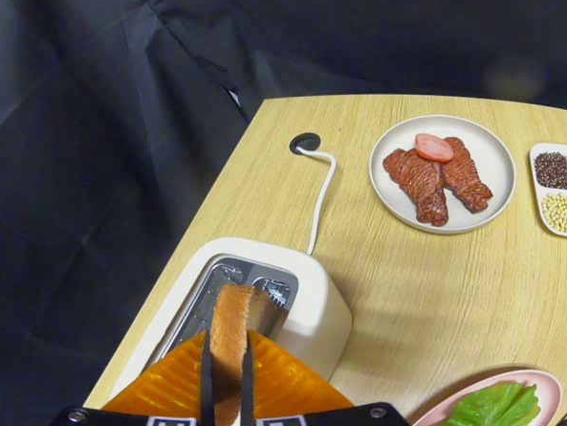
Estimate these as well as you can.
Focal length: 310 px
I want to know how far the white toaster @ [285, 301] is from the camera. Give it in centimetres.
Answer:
Approximately 20.0 cm
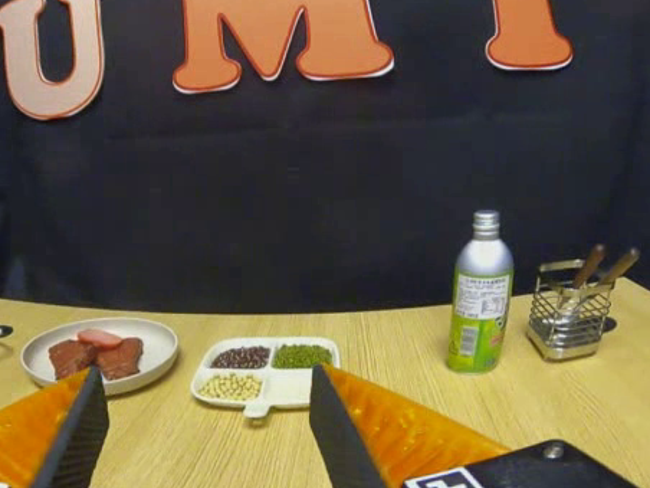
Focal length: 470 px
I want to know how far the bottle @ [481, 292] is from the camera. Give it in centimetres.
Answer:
Approximately 44.5 cm
